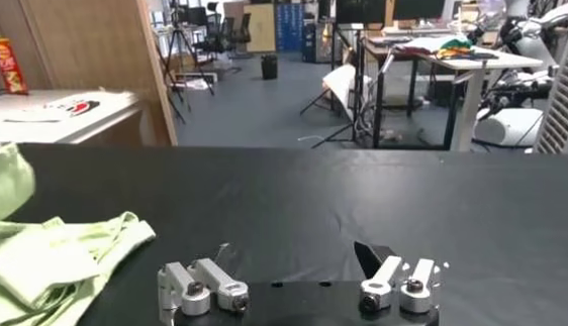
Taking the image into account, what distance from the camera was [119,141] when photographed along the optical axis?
128.8cm

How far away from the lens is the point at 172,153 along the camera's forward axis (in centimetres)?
68.4

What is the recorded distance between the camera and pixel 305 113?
355.8 cm

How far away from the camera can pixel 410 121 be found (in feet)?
10.330

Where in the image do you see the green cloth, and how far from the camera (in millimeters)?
(22, 258), 352 millimeters

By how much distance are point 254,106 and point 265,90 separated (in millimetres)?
784

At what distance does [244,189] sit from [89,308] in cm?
27.1

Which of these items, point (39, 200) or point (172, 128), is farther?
point (172, 128)

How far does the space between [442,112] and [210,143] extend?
89.16 inches

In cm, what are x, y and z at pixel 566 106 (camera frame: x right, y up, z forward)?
(90.8, 18.1, 108.5)

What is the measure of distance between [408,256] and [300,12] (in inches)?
288.43

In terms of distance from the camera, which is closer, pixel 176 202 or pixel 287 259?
pixel 287 259

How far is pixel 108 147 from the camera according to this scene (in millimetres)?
729

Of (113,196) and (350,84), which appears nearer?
(113,196)

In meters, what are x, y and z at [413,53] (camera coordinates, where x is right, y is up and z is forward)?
(0.680, 0.572, 1.770)

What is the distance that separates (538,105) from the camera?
8.733 feet

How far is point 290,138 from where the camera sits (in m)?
2.929

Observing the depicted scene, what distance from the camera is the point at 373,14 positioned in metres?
2.002
